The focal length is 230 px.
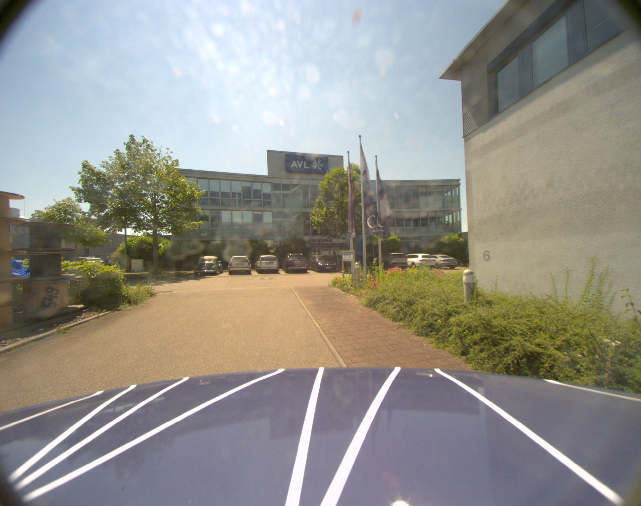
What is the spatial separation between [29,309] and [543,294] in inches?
523

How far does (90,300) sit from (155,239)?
1202cm

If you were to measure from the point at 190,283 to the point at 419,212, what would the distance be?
2921 cm

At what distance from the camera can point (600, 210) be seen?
5296 millimetres

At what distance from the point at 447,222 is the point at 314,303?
1203 inches

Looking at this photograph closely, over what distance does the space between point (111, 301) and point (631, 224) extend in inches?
527

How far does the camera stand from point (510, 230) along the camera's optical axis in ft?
24.3

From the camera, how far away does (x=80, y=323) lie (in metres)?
5.72

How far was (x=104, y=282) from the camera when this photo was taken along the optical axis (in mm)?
6661

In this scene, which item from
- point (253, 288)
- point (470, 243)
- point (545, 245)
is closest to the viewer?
point (545, 245)

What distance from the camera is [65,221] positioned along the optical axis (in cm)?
1984

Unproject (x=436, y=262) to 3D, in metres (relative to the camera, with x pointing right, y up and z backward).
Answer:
(10.57, -0.65, -20.77)

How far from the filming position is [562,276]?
608 centimetres

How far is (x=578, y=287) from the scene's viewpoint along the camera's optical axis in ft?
18.8

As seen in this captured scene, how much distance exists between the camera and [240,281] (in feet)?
47.9

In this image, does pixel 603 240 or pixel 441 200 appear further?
pixel 441 200

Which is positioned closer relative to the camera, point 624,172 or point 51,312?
point 624,172

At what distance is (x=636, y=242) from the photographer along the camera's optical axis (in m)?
4.76

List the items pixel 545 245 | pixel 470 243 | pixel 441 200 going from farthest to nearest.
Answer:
pixel 441 200, pixel 470 243, pixel 545 245

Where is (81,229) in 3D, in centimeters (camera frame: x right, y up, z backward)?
(-2184, 234, -2045)

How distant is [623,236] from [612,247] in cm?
29

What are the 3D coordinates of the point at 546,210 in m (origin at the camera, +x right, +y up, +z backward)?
(6.36, 1.27, -6.38)

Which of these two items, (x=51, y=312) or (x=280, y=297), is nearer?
(x=51, y=312)
